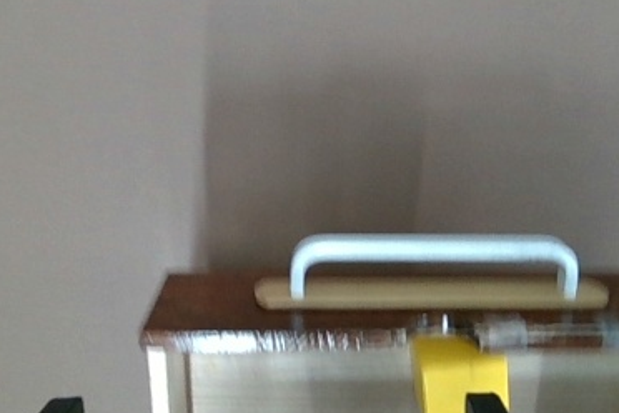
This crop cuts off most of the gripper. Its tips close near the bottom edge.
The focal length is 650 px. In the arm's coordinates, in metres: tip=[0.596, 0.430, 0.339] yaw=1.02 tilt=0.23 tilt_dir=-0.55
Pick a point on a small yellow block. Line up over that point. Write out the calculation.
Small yellow block: at (453, 368)
Spot straight below the gripper: (298, 97)
Offset right in the picture ~ 0.087 m
Offset up in the picture ~ -0.118 m
Picture right, in the arm's axes = (cos(yaw), sin(yaw)) = (cos(1.02), sin(1.02)) = (0.523, 0.852)
Picture up, in the arm's axes = (-sin(yaw), cos(yaw)) = (-0.852, 0.523)
Move = offset right * picture right + offset up * picture up = 0.087 * (0.523, 0.852) + (-0.118) * (-0.852, 0.523) = (0.146, 0.012) m
New position = tip + move = (0.596, 0.430) + (0.146, 0.012) = (0.742, 0.442) m
Length of the move = sqrt(0.146**2 + 0.012**2) = 0.146 m
Lined up before the move (within 0.02 m)? 0.146 >= 0.02, so no
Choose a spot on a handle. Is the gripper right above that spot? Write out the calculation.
Handle: at (316, 250)
Spot straight below the gripper: (298, 97)
Offset right in the picture ~ 0.011 m
Offset up in the picture ~ -0.051 m
Picture right, in the arm's axes = (cos(yaw), sin(yaw)) = (cos(1.02), sin(1.02)) = (0.523, 0.852)
Picture up, in the arm's axes = (-sin(yaw), cos(yaw)) = (-0.852, 0.523)
Move = offset right * picture right + offset up * picture up = 0.011 * (0.523, 0.852) + (-0.051) * (-0.852, 0.523) = (0.049, -0.017) m
New position = tip + move = (0.596, 0.430) + (0.049, -0.017) = (0.645, 0.413) m
Length of the move = sqrt(0.049**2 + (-0.017)**2) = 0.052 m
Lined up (within 0.02 m)? 0.052 >= 0.02, so no
